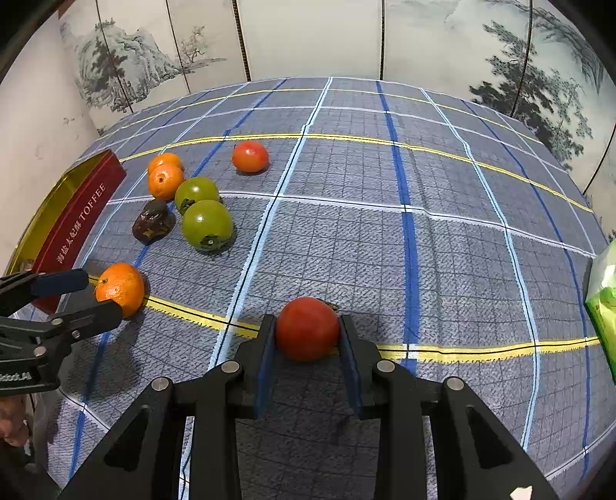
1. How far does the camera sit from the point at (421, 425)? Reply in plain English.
Along the camera's viewing axis, the point at (421, 425) is 1.9 inches out.
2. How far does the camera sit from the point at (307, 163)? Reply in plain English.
Along the camera's viewing axis, the point at (307, 163) is 8.5 inches out.
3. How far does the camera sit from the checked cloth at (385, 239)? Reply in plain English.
Along the camera's viewing axis, the checked cloth at (385, 239) is 6.2 inches out.
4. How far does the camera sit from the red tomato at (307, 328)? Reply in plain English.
Along the camera's viewing axis, the red tomato at (307, 328) is 4.0 inches out.
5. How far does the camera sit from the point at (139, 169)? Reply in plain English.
Along the camera's viewing axis, the point at (139, 169) is 10.3 inches out.
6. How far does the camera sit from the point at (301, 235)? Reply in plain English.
Along the camera's viewing axis, the point at (301, 235) is 6.5 inches out.
